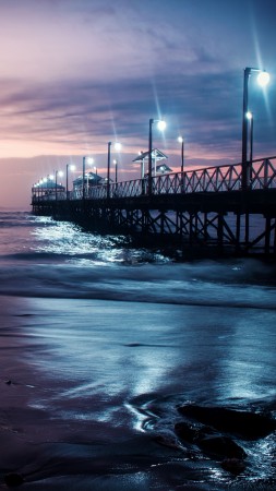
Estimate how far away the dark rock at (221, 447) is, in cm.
369.1
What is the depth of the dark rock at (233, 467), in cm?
347.7
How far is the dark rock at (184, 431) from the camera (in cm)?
397.7
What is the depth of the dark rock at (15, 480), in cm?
326.6
